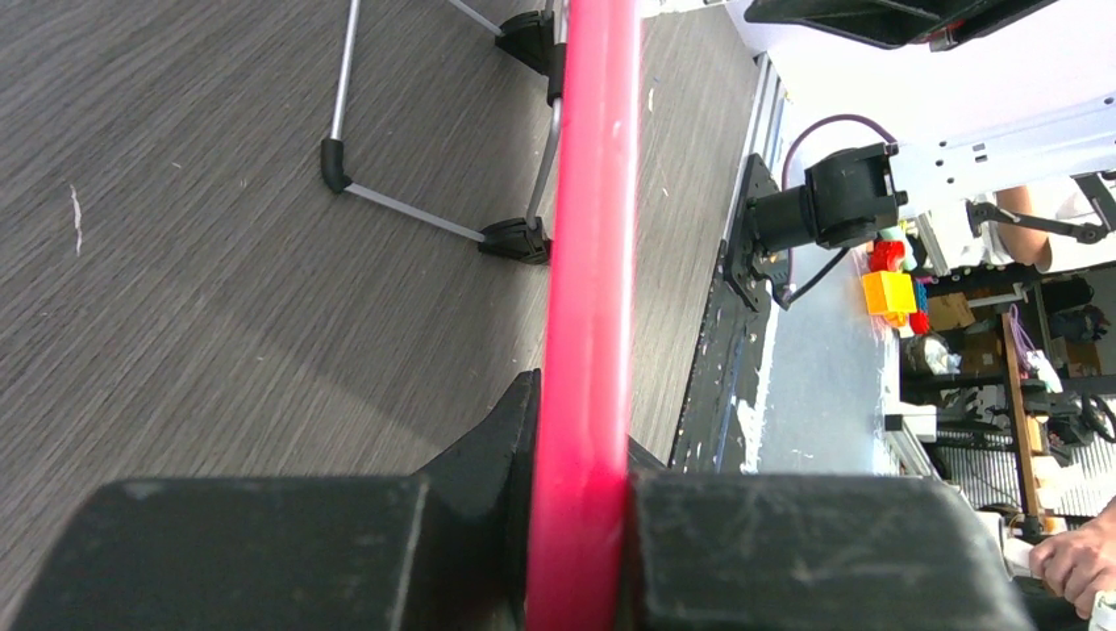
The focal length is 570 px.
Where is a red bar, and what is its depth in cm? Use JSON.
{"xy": [602, 312], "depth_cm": 6.7}
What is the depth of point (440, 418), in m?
0.299
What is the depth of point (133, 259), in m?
0.212
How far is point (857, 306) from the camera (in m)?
0.893
